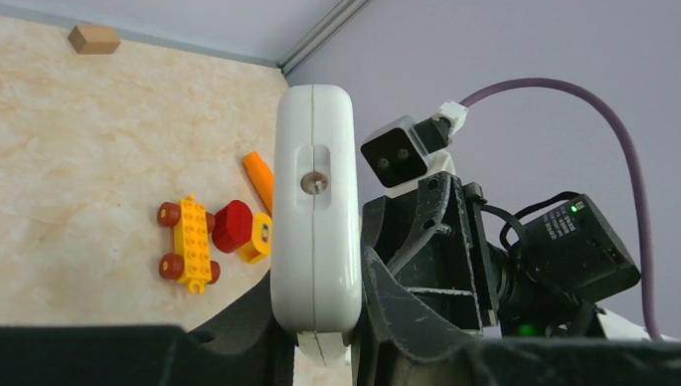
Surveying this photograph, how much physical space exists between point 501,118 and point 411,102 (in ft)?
0.556

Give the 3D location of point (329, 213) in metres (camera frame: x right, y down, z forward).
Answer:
(-0.002, 0.004, 0.081)

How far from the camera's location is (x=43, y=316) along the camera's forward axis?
349 mm

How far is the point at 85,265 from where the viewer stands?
0.396 m

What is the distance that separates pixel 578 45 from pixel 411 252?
2.058ft

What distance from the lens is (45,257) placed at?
37.2cm

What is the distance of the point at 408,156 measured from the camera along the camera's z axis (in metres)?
0.311

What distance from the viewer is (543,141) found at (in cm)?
73.0

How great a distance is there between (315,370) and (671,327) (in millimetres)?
566

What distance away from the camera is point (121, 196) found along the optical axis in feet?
1.519

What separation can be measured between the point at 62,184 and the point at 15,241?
3.00 inches

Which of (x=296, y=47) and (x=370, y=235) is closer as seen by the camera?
(x=370, y=235)

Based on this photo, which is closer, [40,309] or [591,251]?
[591,251]

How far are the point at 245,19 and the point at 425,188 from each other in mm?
597

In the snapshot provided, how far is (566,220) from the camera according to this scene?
293 mm

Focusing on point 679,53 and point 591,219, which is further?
point 679,53

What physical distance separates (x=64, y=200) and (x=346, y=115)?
42.2cm

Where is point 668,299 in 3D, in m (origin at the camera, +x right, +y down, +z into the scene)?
(0.513, 0.167, 0.674)

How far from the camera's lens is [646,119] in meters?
0.657

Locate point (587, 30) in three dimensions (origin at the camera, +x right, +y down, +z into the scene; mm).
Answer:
(386, -255, 681)

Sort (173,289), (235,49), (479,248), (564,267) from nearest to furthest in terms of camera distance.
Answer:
(479,248), (564,267), (173,289), (235,49)

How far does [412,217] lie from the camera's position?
0.286m

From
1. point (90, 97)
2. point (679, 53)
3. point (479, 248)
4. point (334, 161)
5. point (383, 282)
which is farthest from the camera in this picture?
point (679, 53)
